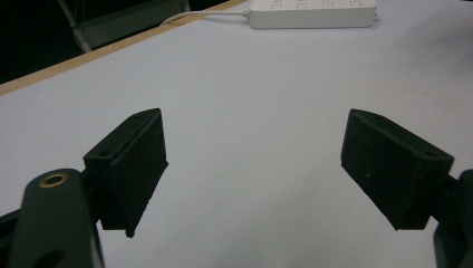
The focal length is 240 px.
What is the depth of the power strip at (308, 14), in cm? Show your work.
True size ≈ 20.0 cm
Edges: (249, 14), (375, 14)
Size in pixels = 375 - 249 = 126 px
Distance from the camera = focal length × true size / size in pixels = 240 × 20.0 / 126 = 38.1 cm
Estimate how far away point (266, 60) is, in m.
0.349
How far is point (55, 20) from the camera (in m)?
1.269
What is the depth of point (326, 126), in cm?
24.1
